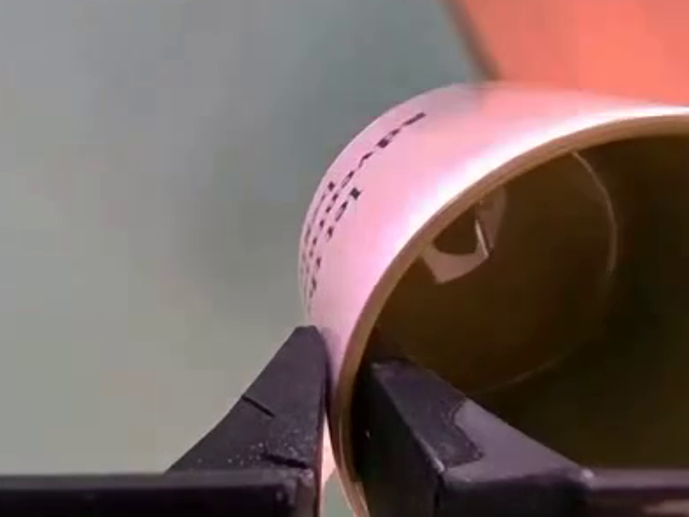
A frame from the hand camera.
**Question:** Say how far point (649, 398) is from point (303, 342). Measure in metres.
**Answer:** Approximately 0.101 m

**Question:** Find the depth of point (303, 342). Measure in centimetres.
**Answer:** Approximately 9.6 cm

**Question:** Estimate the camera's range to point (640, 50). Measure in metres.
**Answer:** Approximately 0.189 m

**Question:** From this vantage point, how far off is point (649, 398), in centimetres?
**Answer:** Approximately 14.9 cm

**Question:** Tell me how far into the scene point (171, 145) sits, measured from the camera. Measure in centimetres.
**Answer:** Approximately 31.2 cm

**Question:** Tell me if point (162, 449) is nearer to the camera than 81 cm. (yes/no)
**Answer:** Yes

